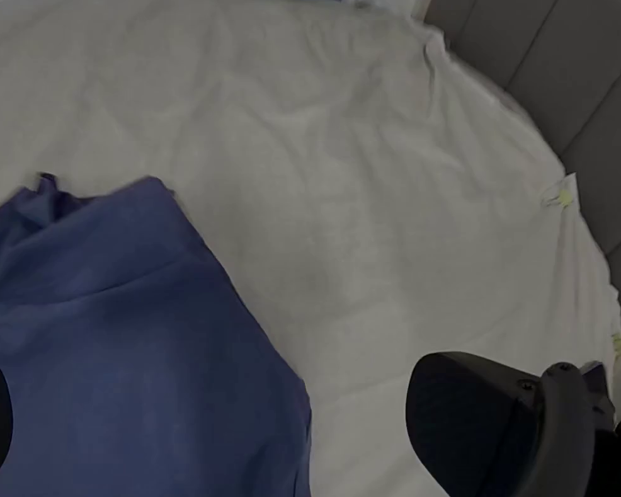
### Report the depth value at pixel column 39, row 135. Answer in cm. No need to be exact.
27 centimeters

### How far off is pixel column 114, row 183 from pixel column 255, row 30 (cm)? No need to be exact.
35 centimeters

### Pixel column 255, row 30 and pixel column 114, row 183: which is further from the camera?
pixel column 255, row 30

